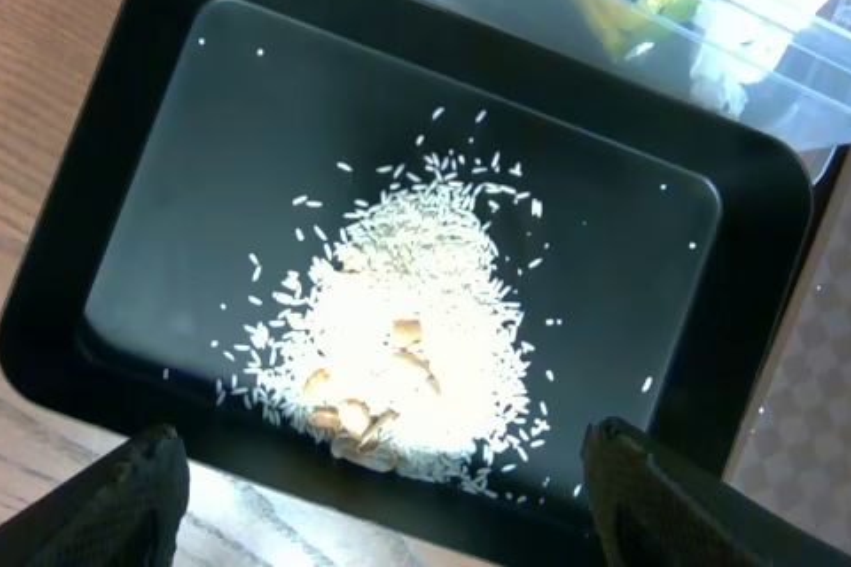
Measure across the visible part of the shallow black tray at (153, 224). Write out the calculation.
True span: about 27.1 cm
Edge pixels: (72, 142), (744, 399)
Span in pixels = sqrt((744 - 72)^2 + (399 - 142)^2) = 719 px
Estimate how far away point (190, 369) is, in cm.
24.3
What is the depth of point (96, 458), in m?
0.243
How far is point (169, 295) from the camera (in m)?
0.243
